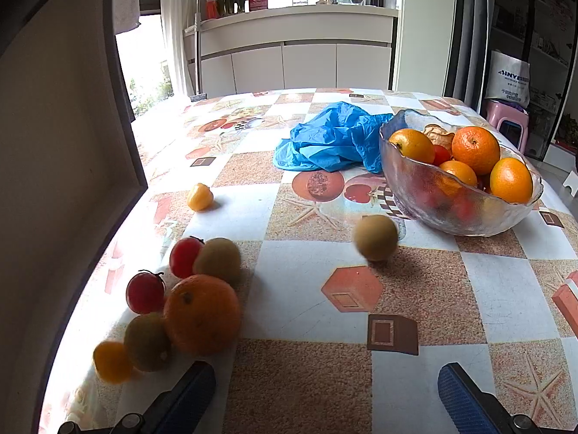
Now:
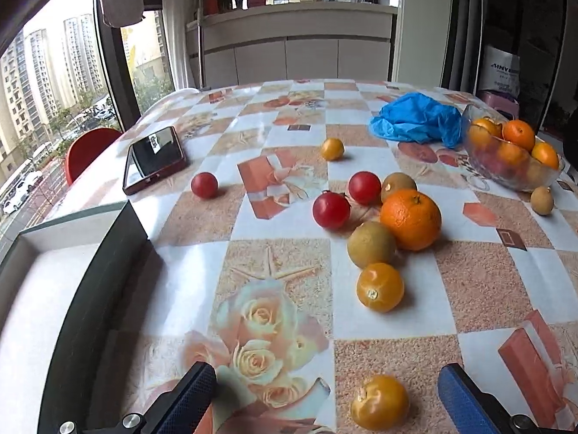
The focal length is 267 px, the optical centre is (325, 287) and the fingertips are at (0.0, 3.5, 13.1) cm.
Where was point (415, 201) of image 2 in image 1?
[183, 301]
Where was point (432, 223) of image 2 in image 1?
[202, 331]
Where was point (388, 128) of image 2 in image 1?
[289, 154]
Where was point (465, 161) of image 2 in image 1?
[387, 191]
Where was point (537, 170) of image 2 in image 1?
[484, 204]
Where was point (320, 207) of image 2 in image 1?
[128, 290]
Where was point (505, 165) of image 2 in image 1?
[432, 200]
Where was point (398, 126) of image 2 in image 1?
[301, 150]
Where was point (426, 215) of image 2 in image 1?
[195, 320]
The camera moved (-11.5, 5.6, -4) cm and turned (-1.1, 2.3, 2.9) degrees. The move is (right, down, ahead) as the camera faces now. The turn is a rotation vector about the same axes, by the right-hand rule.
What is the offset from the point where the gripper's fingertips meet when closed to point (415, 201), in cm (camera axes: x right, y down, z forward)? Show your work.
In image 1: (183, 301)
Lens distortion: too large to triangulate
Estimated depth ≈ 14.0 cm
Right of the camera ≈ 5.1 cm
Down from the camera ≈ -4.9 cm
Offset = (right, down, depth) - fingertips = (5.1, -4.9, 14.0) - (0.0, 3.5, 13.1) = (5.1, -8.4, 0.9) cm
Between the fingers? no
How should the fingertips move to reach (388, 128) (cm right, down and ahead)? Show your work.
In image 1: (289, 154)
Lens distortion: too large to triangulate
Estimated depth ≈ 24.9 cm
Right of the camera ≈ 6.8 cm
Down from the camera ≈ -17.4 cm
Offset = (right, down, depth) - fingertips = (6.8, -17.4, 24.9) - (0.0, 3.5, 13.1) = (6.8, -20.9, 11.8) cm
Between the fingers? no
